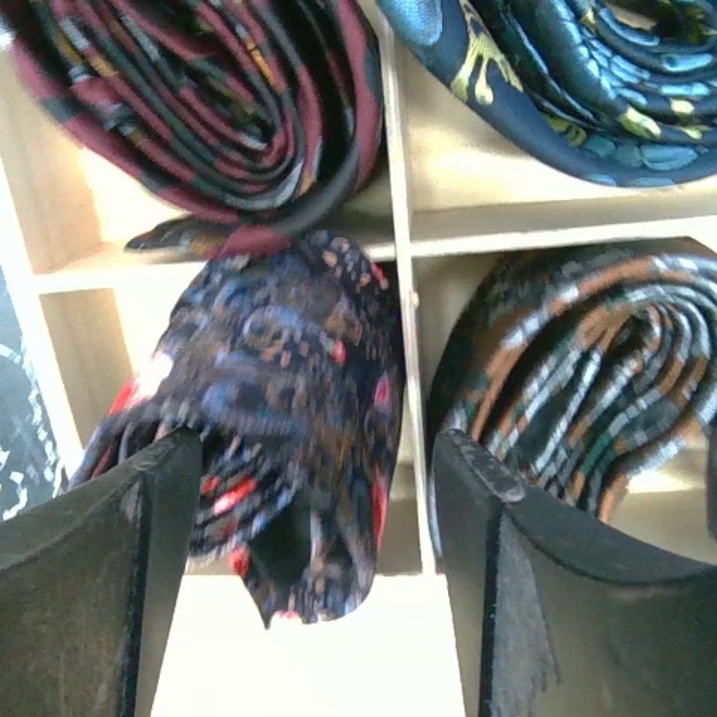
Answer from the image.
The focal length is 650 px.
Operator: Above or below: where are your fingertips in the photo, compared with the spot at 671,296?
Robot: In the photo, the fingertips are below the spot at 671,296.
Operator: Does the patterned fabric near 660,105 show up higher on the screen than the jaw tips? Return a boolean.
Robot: True.
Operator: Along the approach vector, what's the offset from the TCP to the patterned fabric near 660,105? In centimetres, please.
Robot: Roughly 4.9 centimetres ahead of the tips.
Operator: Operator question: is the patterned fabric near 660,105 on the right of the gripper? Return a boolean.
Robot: True
